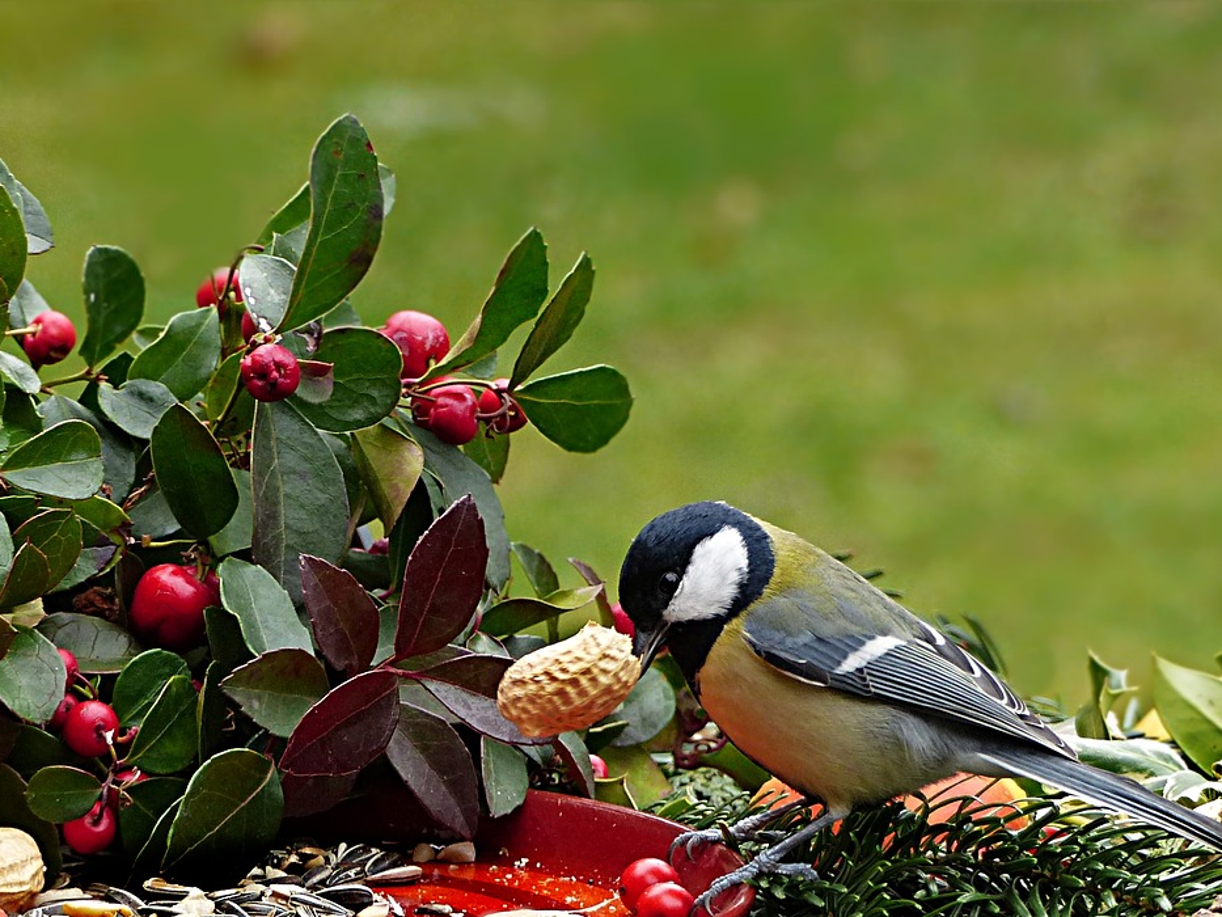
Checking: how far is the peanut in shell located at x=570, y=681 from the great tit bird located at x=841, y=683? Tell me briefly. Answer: approx 7.7 cm
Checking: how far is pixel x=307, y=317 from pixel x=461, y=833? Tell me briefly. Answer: Straight line: 11.1 cm.
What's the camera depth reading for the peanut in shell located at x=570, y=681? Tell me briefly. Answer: Estimated at 53.2 cm.
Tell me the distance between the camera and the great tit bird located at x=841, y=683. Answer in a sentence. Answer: The depth is 58.0 cm.
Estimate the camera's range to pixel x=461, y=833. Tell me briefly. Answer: Close to 54.9 cm.
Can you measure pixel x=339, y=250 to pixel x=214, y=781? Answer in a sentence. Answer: It comes to 11.1 cm.
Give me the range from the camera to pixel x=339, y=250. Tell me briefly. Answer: Somewhere near 53.9 cm.
